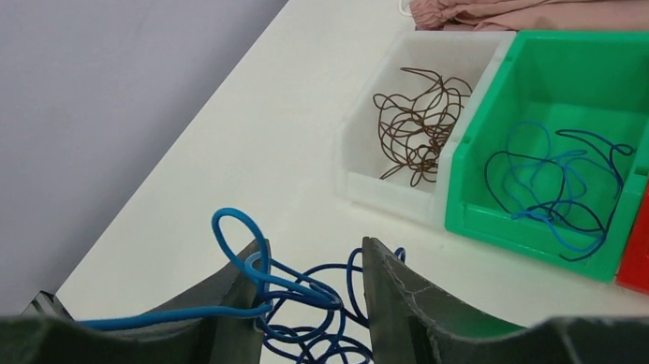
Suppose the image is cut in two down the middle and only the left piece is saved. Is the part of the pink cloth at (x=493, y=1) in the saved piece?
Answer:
no
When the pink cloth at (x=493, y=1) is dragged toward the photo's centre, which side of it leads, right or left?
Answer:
left
